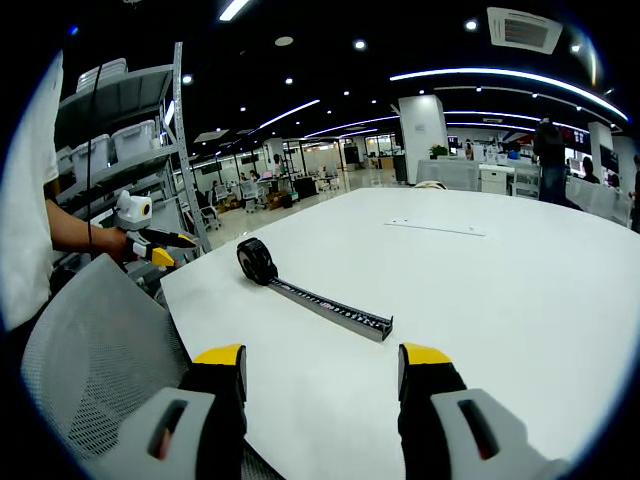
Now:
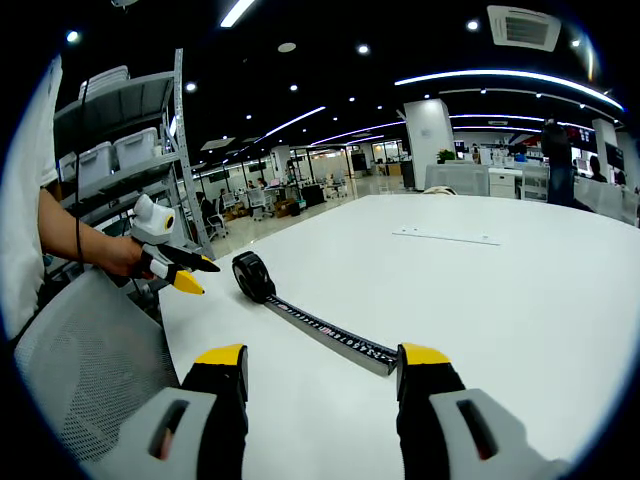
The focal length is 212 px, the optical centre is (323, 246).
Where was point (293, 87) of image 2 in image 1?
[288, 80]
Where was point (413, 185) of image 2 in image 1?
[405, 179]
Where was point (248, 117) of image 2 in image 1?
[242, 109]
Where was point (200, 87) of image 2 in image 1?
[196, 80]
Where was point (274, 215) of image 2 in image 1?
[266, 207]
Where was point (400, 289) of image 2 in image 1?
[391, 271]
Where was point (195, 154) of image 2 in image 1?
[190, 146]
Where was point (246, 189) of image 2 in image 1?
[239, 181]
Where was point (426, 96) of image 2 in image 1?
[421, 92]
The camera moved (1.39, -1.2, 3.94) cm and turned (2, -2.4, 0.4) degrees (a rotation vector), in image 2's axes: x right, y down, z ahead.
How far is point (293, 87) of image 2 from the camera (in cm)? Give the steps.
Match in image 1: (288, 80)
Lens distortion: too large to triangulate
Depth ~ 284.6 cm
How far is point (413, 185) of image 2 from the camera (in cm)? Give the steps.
Match in image 1: (405, 179)
Lens distortion: too large to triangulate
Depth ~ 502.5 cm
